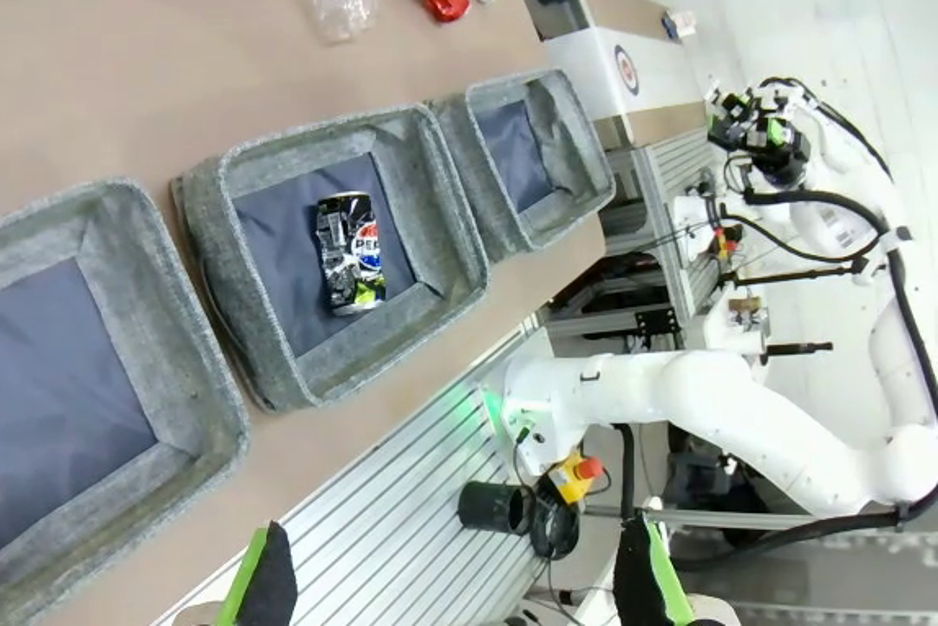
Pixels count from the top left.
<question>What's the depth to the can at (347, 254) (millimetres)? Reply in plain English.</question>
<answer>The can at (347, 254) appears at a camera distance of 546 millimetres.</answer>
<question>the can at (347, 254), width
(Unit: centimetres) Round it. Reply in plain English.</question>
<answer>A grasp on the can at (347, 254) requires a jaw opening of about 6 centimetres.</answer>
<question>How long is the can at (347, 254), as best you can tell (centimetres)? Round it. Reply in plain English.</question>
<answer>The real-world length of the can at (347, 254) comes to approximately 11 centimetres.</answer>
